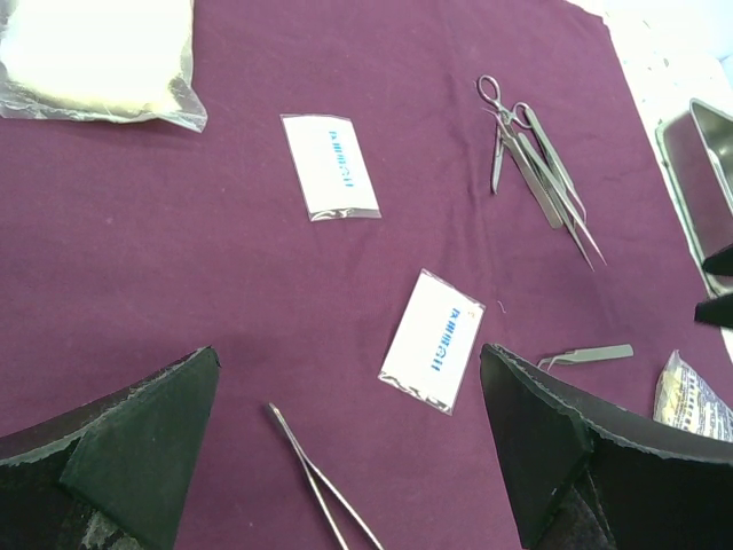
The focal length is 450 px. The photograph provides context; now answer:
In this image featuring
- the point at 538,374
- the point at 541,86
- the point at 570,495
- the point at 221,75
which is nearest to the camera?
the point at 570,495

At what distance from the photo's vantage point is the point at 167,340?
0.644ft

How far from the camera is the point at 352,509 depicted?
0.682 ft

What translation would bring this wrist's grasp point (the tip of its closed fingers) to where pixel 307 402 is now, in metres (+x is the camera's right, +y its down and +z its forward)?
(-0.024, 0.036, 0.069)

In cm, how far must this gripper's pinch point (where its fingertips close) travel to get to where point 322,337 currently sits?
8.6

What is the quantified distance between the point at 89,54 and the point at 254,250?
0.375ft

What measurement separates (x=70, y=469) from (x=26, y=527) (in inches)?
0.40

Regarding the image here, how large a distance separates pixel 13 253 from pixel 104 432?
141mm

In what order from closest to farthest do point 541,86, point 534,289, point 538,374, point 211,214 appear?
point 538,374 < point 211,214 < point 534,289 < point 541,86

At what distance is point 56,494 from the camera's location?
7.0 cm

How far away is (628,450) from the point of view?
0.218 ft

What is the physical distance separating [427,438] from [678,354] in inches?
11.09

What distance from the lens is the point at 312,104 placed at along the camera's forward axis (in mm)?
282

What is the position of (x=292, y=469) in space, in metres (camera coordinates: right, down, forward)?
(-0.037, 0.087, 0.204)

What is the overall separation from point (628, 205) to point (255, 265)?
1.237 feet

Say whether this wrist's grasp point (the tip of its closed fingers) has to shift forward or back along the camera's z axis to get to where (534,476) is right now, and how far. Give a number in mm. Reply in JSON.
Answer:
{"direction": "back", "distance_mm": 46}

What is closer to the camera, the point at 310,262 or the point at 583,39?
the point at 310,262

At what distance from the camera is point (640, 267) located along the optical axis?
40.7 centimetres

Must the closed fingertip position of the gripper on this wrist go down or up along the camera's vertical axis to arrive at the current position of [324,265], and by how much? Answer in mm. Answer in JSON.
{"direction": "up", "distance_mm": 32}

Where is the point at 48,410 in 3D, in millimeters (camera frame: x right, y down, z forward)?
(-124, 50, 168)

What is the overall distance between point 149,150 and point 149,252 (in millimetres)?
55

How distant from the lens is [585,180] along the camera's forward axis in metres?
0.411

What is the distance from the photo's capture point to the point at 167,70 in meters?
0.213

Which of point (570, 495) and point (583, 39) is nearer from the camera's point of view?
point (570, 495)

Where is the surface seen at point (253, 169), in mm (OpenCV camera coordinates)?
(-66, -60, 246)

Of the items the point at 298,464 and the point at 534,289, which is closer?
the point at 298,464

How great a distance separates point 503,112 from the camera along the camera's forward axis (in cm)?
38.1
